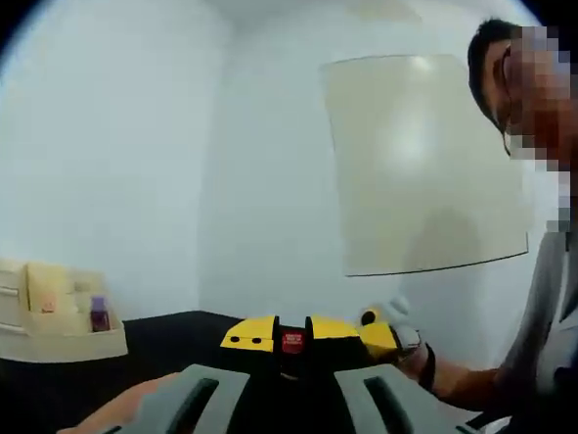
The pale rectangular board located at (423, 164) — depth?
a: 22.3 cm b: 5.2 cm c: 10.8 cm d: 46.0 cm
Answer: d
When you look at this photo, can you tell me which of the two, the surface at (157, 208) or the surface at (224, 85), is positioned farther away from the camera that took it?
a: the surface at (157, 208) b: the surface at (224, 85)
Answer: b
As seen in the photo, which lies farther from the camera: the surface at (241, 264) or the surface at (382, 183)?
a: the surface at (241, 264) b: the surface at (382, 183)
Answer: a
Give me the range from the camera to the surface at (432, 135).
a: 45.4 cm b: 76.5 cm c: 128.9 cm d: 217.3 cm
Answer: a
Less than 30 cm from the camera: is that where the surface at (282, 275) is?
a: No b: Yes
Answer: a
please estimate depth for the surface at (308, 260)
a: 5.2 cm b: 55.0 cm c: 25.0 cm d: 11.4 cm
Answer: b
